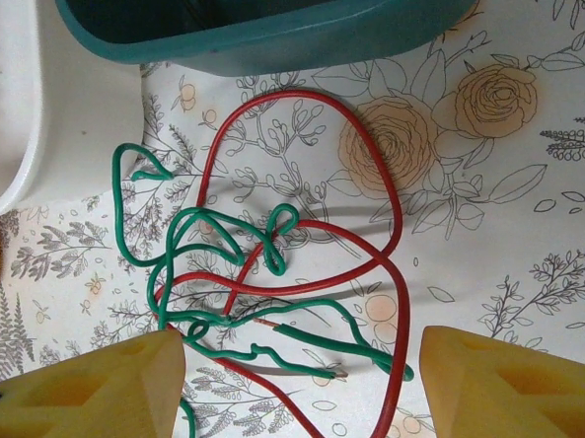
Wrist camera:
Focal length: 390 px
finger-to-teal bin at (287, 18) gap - 8.2 cm
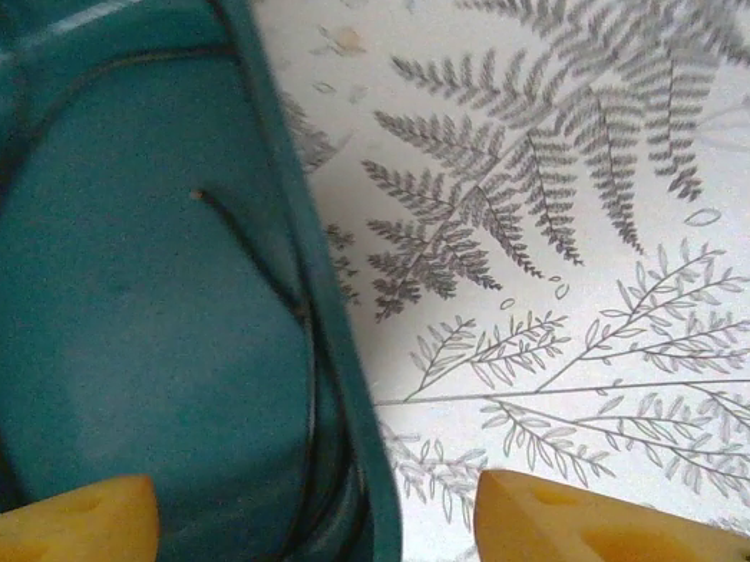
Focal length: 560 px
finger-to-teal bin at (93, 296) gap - 14.2 cm
